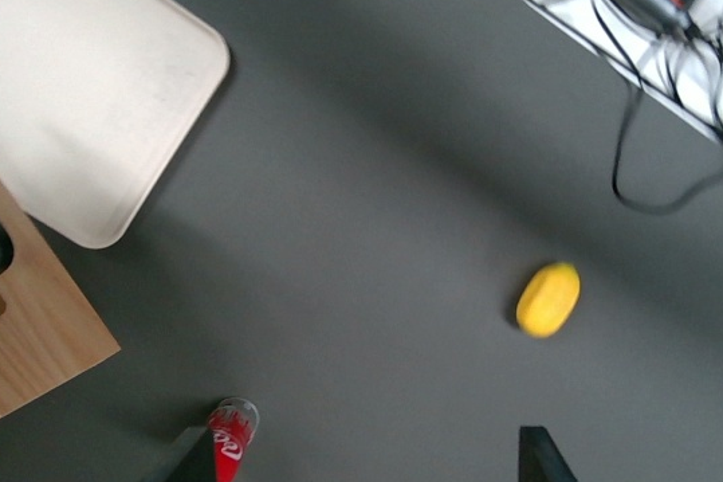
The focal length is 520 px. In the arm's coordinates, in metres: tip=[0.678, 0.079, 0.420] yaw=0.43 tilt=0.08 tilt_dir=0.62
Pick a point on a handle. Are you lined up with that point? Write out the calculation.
Handle: pixel (2, 251)
Going straight down, the gripper lands at: (355, 264)
Gap right in the image ≈ -0.206 m
Gap up in the image ≈ 0.046 m
Image right, in the arm's axes = (cos(yaw), sin(yaw)) = (cos(0.43), sin(0.43)) = (0.909, 0.417)
Image up, in the arm's axes = (-sin(yaw), cos(yaw)) = (-0.417, 0.909)
Move = gap right × image right + gap up × image up = -0.206 × (0.909, 0.417) + 0.046 × (-0.417, 0.909) = (-0.206, -0.044) m
Goal = tip + move = (0.678, 0.079) + (-0.206, -0.044) = (0.472, 0.035) m
Length of the move = √((-0.206)² + (-0.044)²) = 0.211 m
Lined up (within 0.02 m)? 0.211 ≥ 0.02, so no
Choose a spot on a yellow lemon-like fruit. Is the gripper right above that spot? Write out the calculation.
Yellow lemon-like fruit: pixel (546, 302)
Going straight down, the gripper lands at: (355, 264)
Gap right in the image ≈ 0.204 m
Gap up in the image ≈ -0.043 m
Image right, in the arm's axes = (cos(yaw), sin(yaw)) = (cos(0.43), sin(0.43)) = (0.909, 0.417)
Image up, in the arm's axes = (-sin(yaw), cos(yaw)) = (-0.417, 0.909)
Move = gap right × image right + gap up × image up = 0.204 × (0.909, 0.417) + (-0.043) × (-0.417, 0.909) = (0.203, 0.046) m
Goal = tip + move = (0.678, 0.079) + (0.203, 0.046) = (0.881, 0.125) m
Length of the move = √(0.203² + 0.046²) = 0.208 m
Lined up (within 0.02 m)? 0.208 ≥ 0.02, so no
